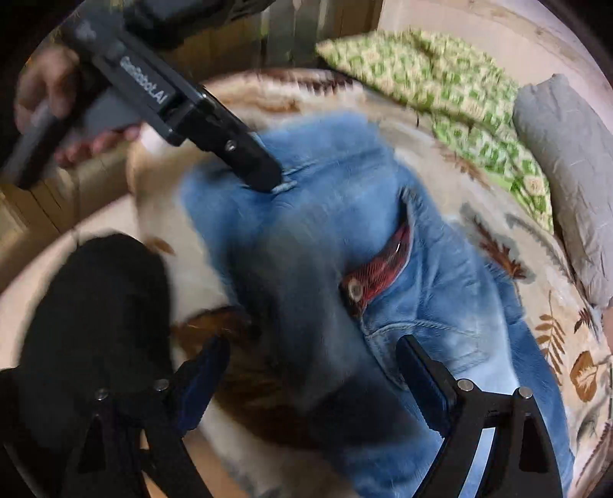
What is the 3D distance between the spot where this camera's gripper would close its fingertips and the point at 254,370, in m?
0.052

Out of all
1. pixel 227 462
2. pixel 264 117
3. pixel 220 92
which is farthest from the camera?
pixel 220 92

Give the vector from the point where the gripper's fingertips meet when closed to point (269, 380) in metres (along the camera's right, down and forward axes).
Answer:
(-0.028, 0.036, 0.014)

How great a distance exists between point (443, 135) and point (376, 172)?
1.106 ft

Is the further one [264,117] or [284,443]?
[264,117]

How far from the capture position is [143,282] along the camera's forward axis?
13.8 cm

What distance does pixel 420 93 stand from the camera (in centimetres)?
33.4

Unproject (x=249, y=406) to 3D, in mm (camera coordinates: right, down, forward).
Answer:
(-40, 90, 134)

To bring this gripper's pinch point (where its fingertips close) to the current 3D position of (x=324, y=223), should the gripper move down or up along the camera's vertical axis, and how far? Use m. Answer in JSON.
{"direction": "up", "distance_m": 0.063}

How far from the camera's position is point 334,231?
131 mm

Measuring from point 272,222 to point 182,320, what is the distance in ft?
0.329

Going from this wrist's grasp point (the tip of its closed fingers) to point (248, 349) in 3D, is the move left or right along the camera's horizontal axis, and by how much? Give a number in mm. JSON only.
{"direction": "left", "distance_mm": 43}

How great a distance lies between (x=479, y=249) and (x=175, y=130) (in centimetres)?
29.8

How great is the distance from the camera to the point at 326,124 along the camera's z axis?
0.153 metres

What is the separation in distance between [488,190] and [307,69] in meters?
0.464

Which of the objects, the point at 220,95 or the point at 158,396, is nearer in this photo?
the point at 158,396

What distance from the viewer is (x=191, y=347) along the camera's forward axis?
147mm

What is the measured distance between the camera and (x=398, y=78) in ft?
1.157

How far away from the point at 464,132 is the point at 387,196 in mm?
371

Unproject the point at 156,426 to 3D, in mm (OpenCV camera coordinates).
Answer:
(-46, 46, 48)

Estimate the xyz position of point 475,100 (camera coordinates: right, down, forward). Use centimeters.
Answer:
(32.0, -32.8, 28.0)

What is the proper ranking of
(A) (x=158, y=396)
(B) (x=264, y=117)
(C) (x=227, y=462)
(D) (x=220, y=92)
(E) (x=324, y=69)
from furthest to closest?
(E) (x=324, y=69) > (D) (x=220, y=92) > (B) (x=264, y=117) > (C) (x=227, y=462) > (A) (x=158, y=396)

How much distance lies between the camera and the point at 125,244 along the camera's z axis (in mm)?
141

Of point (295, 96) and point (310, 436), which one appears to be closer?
point (310, 436)

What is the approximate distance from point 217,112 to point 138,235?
6.86 inches

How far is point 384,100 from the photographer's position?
1.217ft

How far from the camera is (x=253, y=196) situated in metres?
0.134
